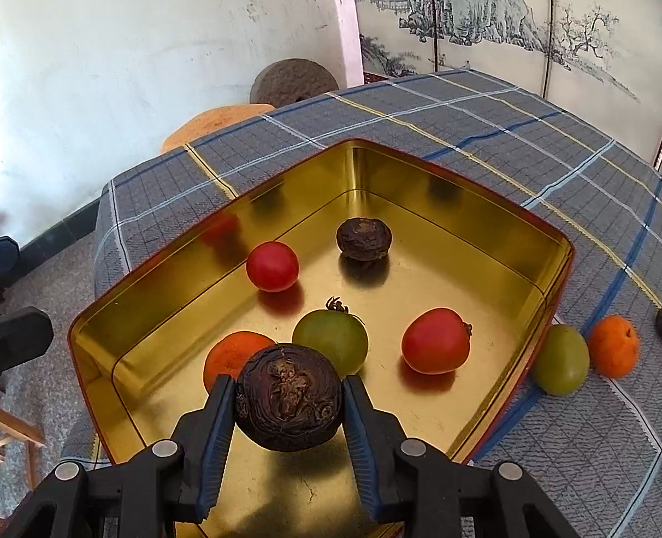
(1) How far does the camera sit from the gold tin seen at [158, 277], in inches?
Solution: 6.9 in
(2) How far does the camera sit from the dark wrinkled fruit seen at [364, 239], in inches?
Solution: 8.0 in
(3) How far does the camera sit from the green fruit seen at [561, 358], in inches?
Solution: 5.2 in
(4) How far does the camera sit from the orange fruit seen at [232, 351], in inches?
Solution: 5.6 in
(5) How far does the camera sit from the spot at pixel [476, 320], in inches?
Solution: 7.2 in
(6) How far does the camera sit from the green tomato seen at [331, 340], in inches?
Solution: 5.8 in
